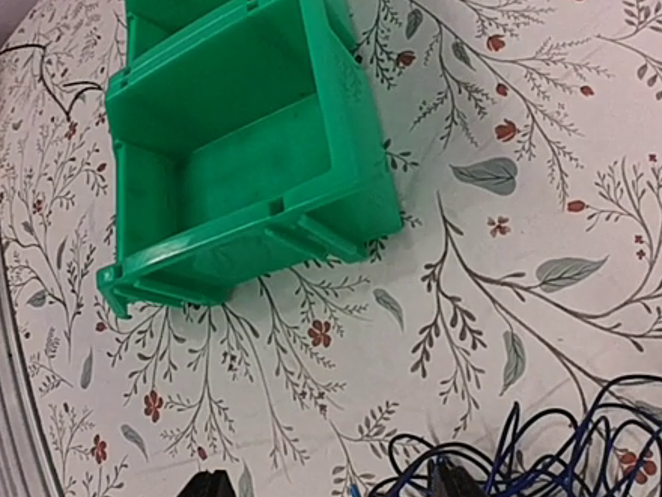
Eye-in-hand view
Q1. As seen in the photo, which lies farther from the camera: pixel <450, 104> or pixel <48, 395>?
A1. pixel <48, 395>

Q2. how far away is pixel <489, 261> from the camera in this shot
A2. 227 millimeters

Q3. What is the depth value of pixel <175, 404>?
A3. 286 millimeters

Q4. Depth reading at pixel <306, 199>?
A4. 185 millimeters

Q5. Depth to pixel <531, 204>, please.
A5. 225 millimeters

Q6. Find the distance between pixel <385, 286> and the camera.
A6. 247 millimeters

